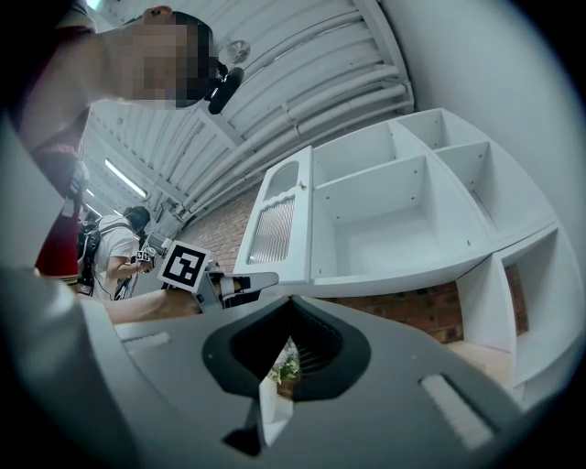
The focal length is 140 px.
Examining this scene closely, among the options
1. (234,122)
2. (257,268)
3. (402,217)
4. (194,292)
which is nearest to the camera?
(194,292)

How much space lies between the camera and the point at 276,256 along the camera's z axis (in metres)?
0.411

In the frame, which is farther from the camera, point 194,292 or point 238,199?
point 238,199

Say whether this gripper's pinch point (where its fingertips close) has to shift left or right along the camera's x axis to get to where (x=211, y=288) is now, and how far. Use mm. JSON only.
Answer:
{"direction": "left", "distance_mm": 107}

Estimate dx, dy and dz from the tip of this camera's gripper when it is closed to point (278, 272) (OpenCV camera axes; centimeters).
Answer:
(-3.3, 5.4, 24.7)

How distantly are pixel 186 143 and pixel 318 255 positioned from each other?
2403 millimetres

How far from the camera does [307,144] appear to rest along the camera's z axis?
1195mm

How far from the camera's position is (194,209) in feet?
7.034

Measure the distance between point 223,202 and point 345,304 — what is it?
2.166 meters

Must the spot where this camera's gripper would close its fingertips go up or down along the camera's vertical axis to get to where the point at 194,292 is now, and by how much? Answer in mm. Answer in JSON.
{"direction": "down", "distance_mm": 28}

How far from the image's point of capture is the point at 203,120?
1121mm

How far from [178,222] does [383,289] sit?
388.0 centimetres

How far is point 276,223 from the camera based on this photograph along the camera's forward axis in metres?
0.482

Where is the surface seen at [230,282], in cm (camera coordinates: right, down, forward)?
(-9.8, 7.9, 19.6)

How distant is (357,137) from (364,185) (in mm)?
326

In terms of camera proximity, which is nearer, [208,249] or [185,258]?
[185,258]

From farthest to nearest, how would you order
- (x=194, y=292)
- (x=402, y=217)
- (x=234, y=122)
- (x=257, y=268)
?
(x=234, y=122) > (x=402, y=217) > (x=257, y=268) > (x=194, y=292)

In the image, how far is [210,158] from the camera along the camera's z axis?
1.741 m

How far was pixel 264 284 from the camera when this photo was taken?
227 mm

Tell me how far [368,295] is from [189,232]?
311.1cm

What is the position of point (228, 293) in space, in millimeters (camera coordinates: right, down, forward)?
(-100, 94, 189)

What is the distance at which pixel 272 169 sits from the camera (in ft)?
2.460

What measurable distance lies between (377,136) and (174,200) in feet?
11.044

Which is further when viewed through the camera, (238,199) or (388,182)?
(238,199)

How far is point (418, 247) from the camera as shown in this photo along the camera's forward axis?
392 millimetres

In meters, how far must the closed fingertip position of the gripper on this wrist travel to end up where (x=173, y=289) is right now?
0.176

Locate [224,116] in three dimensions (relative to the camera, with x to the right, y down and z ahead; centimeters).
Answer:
(-82.2, -136.9, 126.4)
